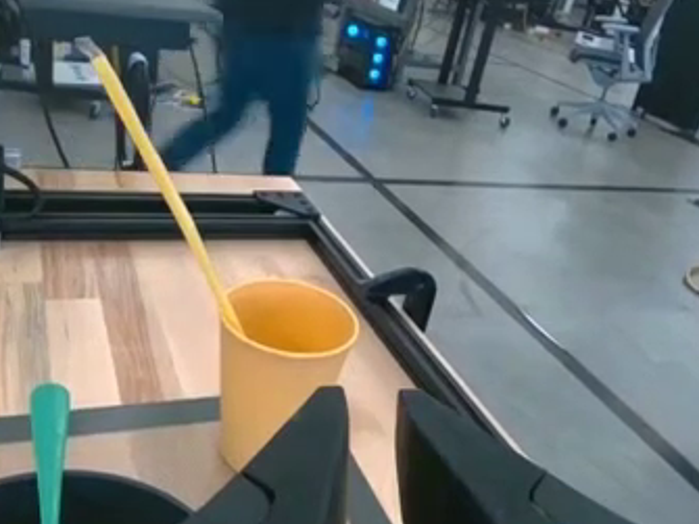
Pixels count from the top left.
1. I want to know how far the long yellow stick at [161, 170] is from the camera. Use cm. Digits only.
31.4
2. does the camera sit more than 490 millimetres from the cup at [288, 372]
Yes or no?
No
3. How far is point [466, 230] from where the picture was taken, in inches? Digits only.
122.6
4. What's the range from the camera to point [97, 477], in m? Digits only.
0.289
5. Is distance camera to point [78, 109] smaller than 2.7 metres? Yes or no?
No
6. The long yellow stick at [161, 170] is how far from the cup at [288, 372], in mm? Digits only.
123
